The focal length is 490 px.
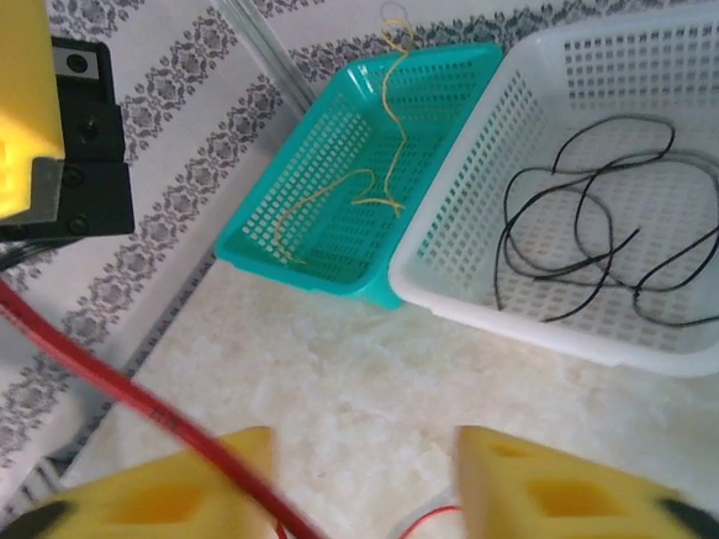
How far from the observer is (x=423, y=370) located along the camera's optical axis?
0.48m

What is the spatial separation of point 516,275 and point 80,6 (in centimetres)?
65.7

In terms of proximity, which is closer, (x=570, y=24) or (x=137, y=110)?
(x=570, y=24)

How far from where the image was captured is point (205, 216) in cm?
83.8

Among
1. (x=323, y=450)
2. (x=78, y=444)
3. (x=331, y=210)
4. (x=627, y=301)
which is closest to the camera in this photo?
(x=627, y=301)

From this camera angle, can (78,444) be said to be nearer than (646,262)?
No

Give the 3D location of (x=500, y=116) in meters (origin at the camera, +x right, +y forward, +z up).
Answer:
(0.149, 0.509, 0.162)

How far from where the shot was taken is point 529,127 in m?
0.54

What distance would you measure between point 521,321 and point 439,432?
0.500ft

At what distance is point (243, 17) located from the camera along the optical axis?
794 mm

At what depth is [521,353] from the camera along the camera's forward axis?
1.454 ft

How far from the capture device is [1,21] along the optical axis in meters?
0.09

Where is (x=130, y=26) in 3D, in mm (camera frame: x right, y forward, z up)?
(-329, 690, 349)

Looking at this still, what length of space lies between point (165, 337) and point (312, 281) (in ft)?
1.20

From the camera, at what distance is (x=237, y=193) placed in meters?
0.87

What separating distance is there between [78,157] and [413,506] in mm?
380

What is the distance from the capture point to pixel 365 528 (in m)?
0.42

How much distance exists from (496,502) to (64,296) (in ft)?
2.53

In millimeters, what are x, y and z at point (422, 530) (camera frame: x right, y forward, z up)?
(52, 400, -217)

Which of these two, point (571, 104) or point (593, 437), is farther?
point (571, 104)

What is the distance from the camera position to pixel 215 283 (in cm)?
74.7

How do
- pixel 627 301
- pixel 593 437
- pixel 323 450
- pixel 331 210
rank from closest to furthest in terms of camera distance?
pixel 593 437 → pixel 627 301 → pixel 323 450 → pixel 331 210

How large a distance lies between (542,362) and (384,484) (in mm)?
179
